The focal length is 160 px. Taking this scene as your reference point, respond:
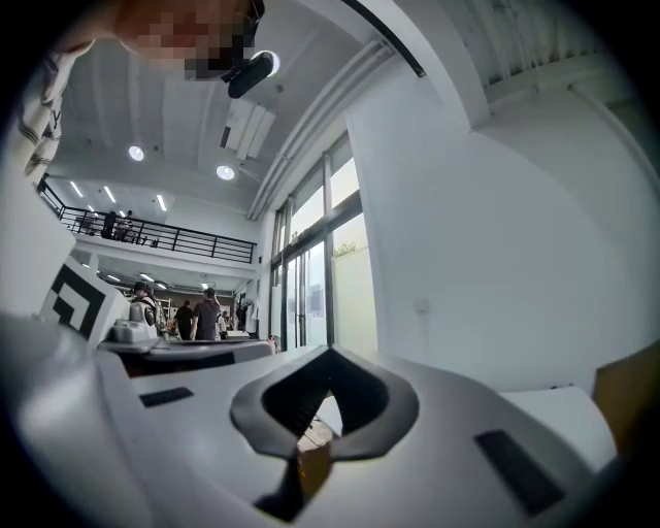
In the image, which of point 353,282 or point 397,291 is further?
point 353,282

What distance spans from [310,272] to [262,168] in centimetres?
360.1

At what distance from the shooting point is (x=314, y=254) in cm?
265.8

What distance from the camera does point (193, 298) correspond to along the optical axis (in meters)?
5.48

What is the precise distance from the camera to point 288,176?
3.56 m

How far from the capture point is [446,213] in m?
0.87

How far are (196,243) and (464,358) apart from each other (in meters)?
5.86

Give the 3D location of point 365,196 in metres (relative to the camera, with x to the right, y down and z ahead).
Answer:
(0.340, -0.676, 1.465)

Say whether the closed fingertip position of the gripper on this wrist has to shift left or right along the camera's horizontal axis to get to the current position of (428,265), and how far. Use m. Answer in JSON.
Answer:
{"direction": "right", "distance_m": 0.643}

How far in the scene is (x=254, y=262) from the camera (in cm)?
472.5

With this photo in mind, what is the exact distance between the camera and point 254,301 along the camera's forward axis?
3.64 m

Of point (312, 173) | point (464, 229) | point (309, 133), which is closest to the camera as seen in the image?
point (464, 229)

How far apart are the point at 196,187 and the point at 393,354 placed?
649.2 centimetres

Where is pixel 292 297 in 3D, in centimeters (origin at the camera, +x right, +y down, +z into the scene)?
(-76.5, 65.7, 295.2)

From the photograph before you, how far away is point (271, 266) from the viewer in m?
4.07

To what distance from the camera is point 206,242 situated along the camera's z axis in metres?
4.00

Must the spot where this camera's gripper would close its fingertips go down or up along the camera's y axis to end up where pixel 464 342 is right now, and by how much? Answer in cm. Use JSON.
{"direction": "down", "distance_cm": 39.3}

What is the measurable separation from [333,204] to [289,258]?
1.52 metres

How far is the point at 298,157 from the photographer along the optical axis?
3.15 metres

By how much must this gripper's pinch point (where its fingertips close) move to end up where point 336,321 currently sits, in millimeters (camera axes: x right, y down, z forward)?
(75, 698, 1859)

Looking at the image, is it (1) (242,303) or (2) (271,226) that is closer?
(1) (242,303)

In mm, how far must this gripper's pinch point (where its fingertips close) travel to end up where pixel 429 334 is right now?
1034

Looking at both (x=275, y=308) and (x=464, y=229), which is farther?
(x=275, y=308)

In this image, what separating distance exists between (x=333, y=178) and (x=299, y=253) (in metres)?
1.56

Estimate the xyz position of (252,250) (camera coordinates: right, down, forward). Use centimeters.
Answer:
(-264.0, -46.3, 483.6)

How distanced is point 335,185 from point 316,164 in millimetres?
1189

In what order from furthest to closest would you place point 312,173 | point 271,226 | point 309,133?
point 271,226, point 312,173, point 309,133
